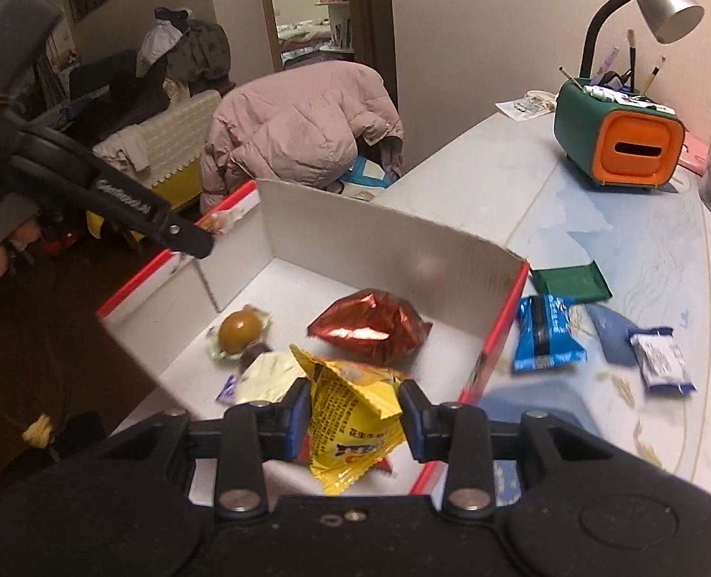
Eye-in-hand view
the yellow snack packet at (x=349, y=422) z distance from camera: 5.2in.
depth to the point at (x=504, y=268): 11.1in.
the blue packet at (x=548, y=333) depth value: 12.1in.
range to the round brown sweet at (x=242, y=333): 13.5in.
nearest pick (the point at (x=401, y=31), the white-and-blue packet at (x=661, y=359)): The white-and-blue packet at (x=661, y=359).
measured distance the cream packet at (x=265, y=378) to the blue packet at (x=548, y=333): 9.3in.
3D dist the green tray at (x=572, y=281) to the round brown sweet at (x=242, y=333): 13.4in.
